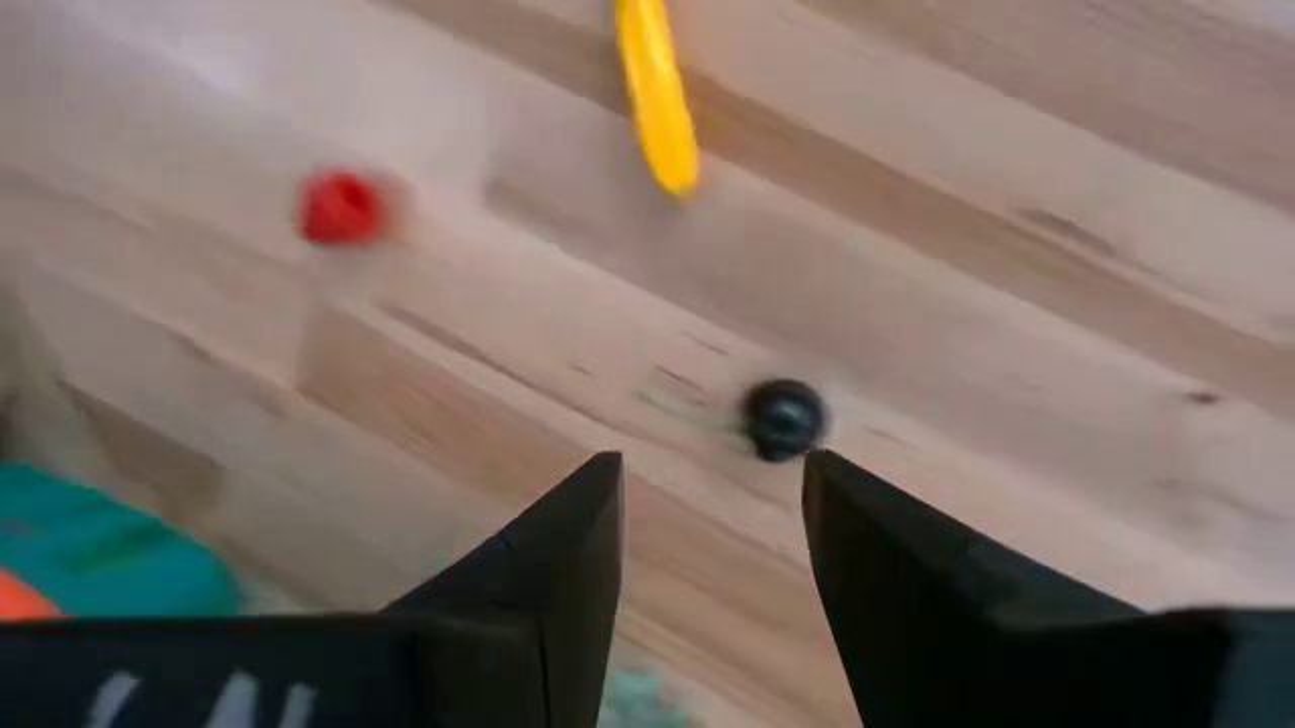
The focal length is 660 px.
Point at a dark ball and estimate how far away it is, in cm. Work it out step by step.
Pixel: (784, 413)
Edge pixels: (747, 436), (820, 400)
Size in the image = √((820 - 747)² + (436 - 400)²) = 81 px
Actual size ≈ 2.2 cm
Depth = focal length × actual size / size in the image = 660 × 2.2 / 81 = 17.9 cm
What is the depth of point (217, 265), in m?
0.23
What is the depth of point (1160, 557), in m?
0.19
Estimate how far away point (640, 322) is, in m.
0.20
